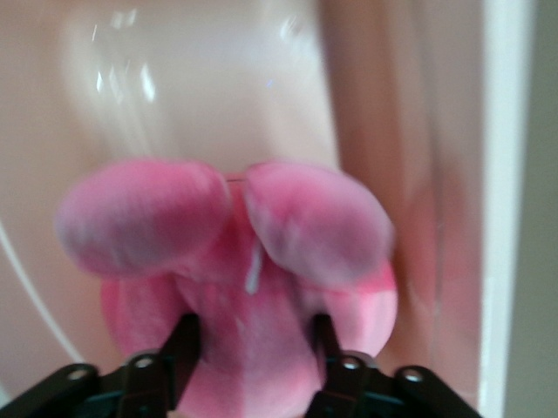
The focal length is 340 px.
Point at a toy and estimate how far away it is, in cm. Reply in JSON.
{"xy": [304, 217], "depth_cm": 13.1}
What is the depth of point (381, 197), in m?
0.267
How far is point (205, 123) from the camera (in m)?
0.241
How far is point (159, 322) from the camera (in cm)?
15.6
